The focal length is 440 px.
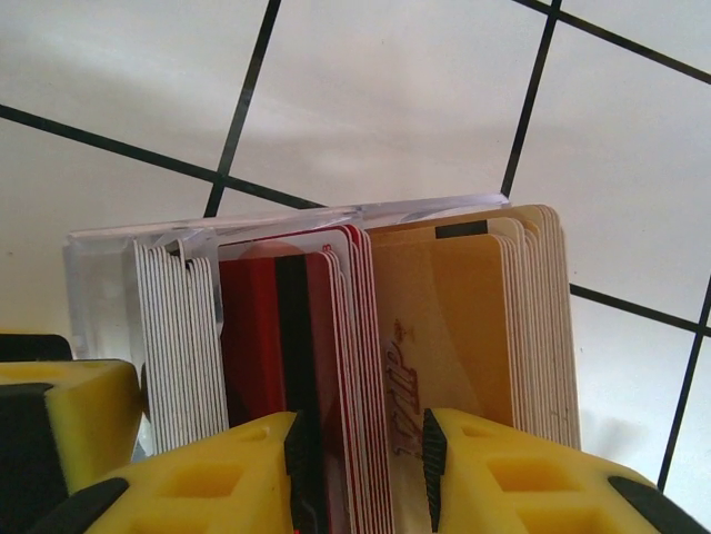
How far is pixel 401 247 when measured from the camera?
0.326ft

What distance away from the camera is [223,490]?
7.1 centimetres

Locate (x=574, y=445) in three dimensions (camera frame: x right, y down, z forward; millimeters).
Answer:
(42, 33, 83)

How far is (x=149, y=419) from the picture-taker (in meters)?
0.10

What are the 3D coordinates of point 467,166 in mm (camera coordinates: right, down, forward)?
(42, -39, 162)

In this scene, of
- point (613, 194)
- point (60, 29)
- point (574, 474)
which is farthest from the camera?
point (613, 194)

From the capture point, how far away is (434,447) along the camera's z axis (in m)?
0.08

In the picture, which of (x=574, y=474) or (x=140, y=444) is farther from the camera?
(x=140, y=444)

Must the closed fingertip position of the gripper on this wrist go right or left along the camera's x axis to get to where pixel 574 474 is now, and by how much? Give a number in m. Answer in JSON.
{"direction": "right", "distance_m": 0.030}

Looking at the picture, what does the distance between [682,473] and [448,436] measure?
16.7 centimetres

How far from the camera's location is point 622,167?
17.3 cm

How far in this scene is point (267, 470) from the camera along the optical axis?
0.222 ft

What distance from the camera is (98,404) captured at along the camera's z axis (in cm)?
8.4

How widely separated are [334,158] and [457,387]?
0.10 meters

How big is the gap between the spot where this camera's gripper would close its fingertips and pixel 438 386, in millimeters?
19

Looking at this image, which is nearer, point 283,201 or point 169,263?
point 169,263

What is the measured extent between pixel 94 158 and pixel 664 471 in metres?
0.25

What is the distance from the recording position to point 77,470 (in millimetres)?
77

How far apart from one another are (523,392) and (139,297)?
3.11 inches

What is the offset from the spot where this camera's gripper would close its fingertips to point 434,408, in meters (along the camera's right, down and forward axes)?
(0.015, -0.005, 0.001)

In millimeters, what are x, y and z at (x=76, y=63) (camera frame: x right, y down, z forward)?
(-90, -67, 140)

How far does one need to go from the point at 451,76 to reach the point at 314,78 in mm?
50

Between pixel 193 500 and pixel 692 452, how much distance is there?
0.21m

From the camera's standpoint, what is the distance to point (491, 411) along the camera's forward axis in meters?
0.09

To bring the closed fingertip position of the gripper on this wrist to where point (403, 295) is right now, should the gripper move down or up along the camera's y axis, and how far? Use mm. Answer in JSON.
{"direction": "up", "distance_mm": 29}

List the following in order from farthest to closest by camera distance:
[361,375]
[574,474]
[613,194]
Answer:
[613,194]
[361,375]
[574,474]

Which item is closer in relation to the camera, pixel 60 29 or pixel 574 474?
pixel 574 474
